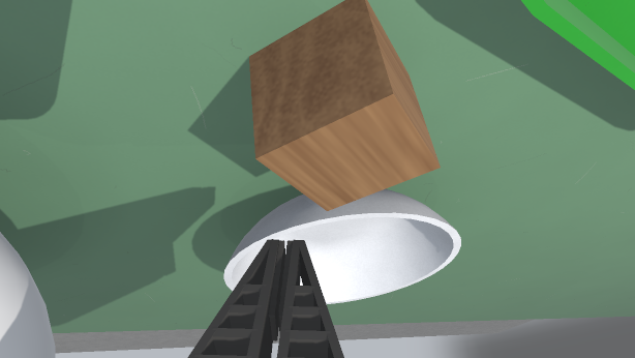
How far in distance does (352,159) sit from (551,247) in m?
0.221

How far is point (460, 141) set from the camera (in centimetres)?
15.2

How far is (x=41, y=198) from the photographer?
0.148 meters

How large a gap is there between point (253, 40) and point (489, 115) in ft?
0.272

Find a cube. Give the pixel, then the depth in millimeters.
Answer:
[338, 109], 85 millimeters

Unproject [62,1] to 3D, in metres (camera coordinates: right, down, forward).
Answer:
(-0.054, -0.037, 0.090)

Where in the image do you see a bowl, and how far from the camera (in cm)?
[357, 243], 20.5 cm

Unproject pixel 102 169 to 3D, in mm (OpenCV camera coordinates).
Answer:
(-70, -3, 139)

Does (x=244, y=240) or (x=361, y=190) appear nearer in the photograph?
(x=361, y=190)

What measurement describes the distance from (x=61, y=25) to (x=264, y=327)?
0.079m

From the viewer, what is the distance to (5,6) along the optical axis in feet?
0.292

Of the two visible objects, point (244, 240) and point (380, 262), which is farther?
point (380, 262)

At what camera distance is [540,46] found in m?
0.118

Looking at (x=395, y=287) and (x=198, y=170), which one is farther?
(x=395, y=287)

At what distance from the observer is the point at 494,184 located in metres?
0.183

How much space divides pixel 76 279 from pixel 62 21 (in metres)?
0.158

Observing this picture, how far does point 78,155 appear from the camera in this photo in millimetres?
132

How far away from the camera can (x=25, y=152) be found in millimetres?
128

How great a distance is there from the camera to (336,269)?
0.210m
